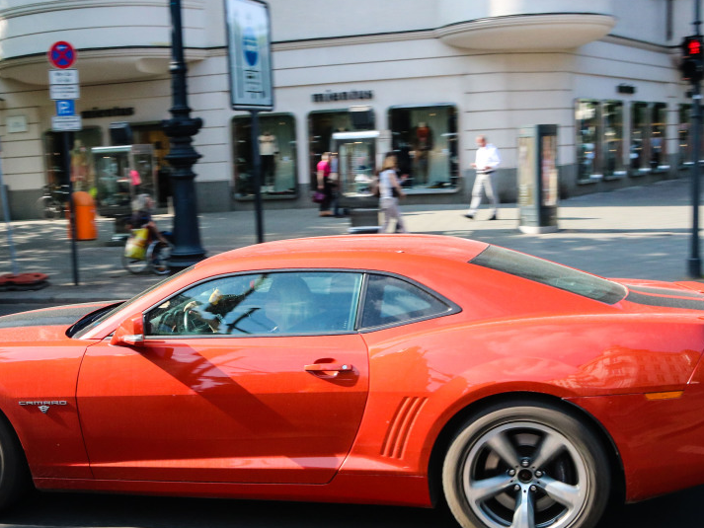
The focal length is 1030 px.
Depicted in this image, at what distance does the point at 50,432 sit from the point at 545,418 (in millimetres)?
2412

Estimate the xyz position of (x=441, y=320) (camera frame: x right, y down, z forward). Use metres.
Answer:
(0.41, 0.26, 4.75)

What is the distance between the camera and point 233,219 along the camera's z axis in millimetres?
24143

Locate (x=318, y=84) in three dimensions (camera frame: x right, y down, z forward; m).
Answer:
(-0.85, -4.47, 25.88)

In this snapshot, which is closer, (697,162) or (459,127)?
(697,162)

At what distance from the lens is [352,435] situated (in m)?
4.68

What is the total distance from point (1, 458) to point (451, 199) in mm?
20903

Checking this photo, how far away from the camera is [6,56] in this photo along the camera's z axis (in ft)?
82.2

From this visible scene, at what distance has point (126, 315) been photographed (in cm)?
510

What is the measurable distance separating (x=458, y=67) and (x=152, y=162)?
24.9 ft

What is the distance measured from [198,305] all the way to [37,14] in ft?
69.8

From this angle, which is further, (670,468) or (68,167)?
(68,167)

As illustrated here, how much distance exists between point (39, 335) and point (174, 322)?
84cm

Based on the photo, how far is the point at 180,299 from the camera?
5072mm

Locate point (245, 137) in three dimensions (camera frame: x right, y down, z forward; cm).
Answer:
(-276, -326, 2662)

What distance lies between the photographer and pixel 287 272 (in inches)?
197

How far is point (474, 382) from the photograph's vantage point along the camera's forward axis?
14.8ft

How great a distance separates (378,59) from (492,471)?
71.0 ft

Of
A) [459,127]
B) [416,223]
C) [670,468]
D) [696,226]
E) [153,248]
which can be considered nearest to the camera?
[670,468]

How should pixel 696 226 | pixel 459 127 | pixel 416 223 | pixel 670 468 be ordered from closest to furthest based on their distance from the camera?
pixel 670 468
pixel 696 226
pixel 416 223
pixel 459 127

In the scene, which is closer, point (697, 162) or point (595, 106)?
point (697, 162)

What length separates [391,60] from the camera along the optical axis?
25.3 m

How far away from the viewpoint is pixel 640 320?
4.60 m
